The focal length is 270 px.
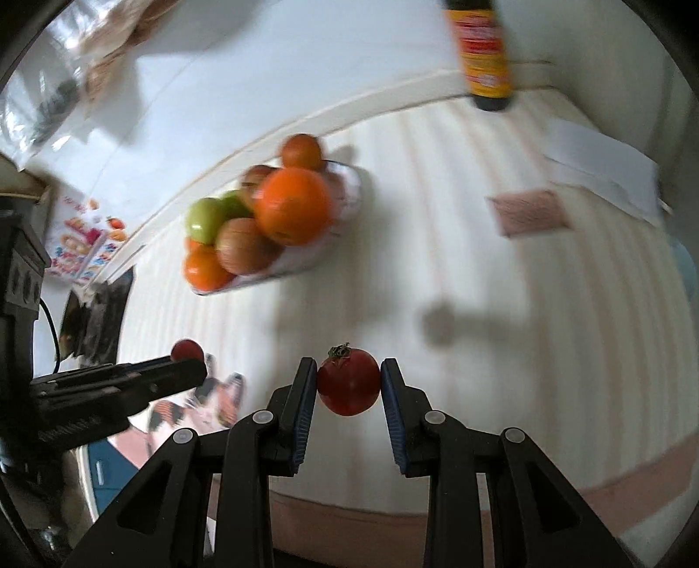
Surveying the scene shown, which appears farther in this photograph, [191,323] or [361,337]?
[191,323]

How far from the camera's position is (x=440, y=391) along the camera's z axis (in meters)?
0.191

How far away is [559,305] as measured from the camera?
0.551 feet

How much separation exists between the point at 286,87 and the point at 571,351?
448 millimetres

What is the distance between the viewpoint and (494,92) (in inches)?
8.73

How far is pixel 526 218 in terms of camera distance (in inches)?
7.91

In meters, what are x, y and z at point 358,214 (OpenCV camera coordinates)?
(0.012, -0.089, 0.282)

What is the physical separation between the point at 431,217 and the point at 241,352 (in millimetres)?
251

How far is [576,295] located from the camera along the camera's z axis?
0.162 m

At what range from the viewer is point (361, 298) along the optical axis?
24.7cm

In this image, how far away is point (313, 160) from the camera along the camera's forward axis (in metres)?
0.266

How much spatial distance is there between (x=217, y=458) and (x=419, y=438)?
6.0cm

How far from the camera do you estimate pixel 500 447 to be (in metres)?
0.061

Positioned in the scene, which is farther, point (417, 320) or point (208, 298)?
point (208, 298)

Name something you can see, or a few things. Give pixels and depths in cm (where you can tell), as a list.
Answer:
- yellow label (483, 48)
- green stem (339, 351): 12.4 cm
- pink card (531, 212): 20.0 cm

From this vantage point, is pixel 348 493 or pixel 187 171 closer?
pixel 348 493

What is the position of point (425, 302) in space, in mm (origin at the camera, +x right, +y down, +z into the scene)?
(65, 4, 220)

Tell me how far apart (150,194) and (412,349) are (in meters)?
0.603
